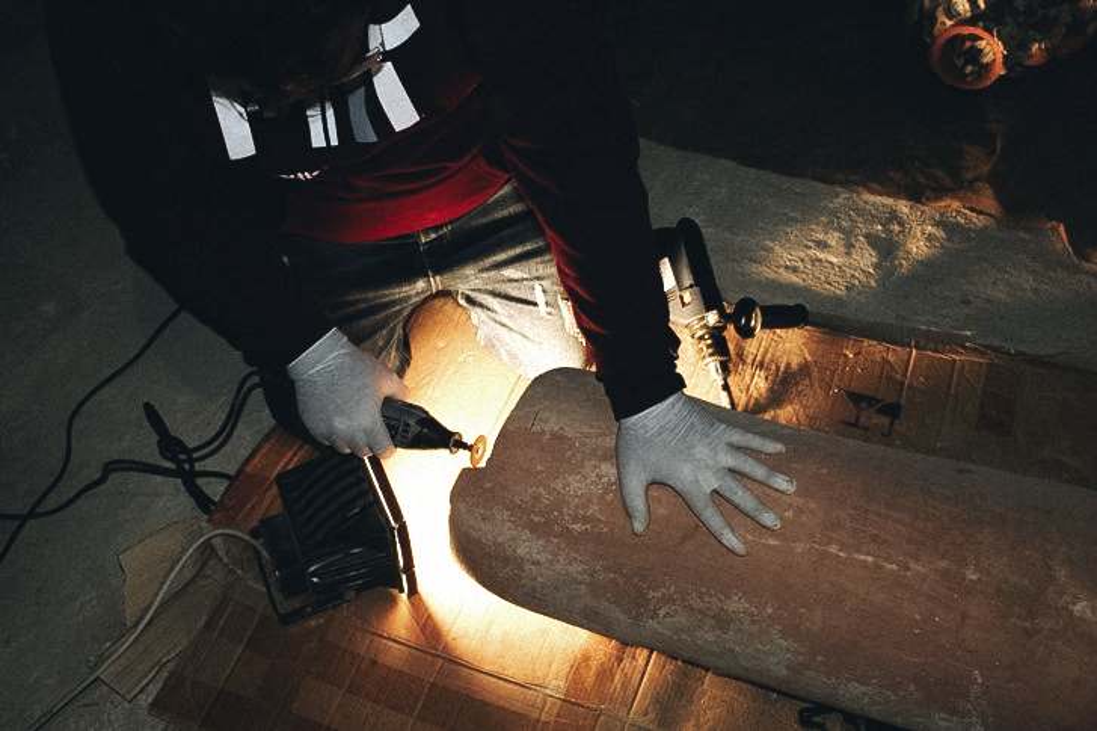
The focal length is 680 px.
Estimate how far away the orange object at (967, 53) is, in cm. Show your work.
Edge pixels: (930, 57), (1003, 57)
True span ≈ 21.3 cm
Span in pixels = 1003 - 930 = 73 px
Distance = focal length * true span / span in pixels = 680 * 21.3 / 73 = 198.4 cm
